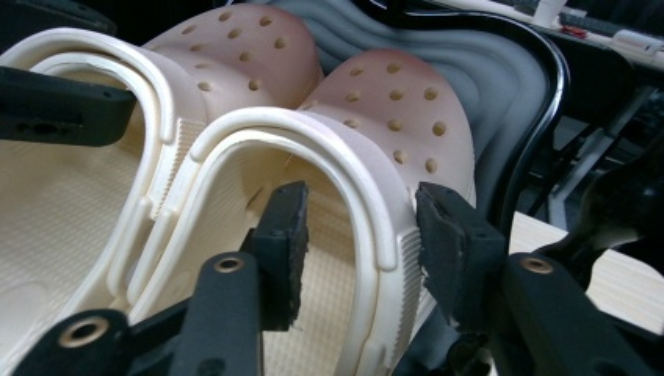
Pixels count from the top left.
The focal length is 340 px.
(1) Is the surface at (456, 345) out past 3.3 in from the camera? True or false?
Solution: True.
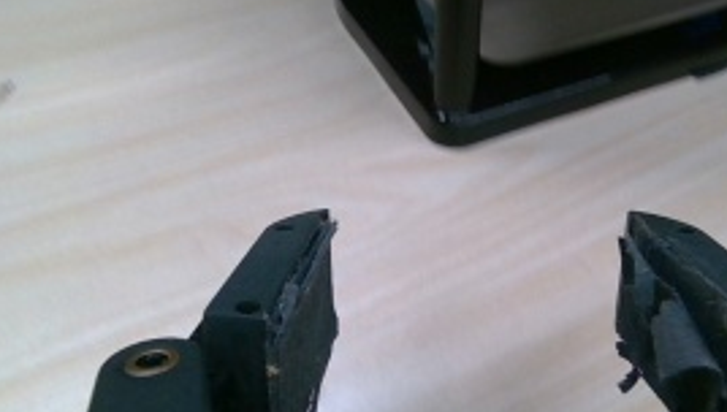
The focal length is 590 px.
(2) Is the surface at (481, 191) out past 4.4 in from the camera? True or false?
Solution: True.
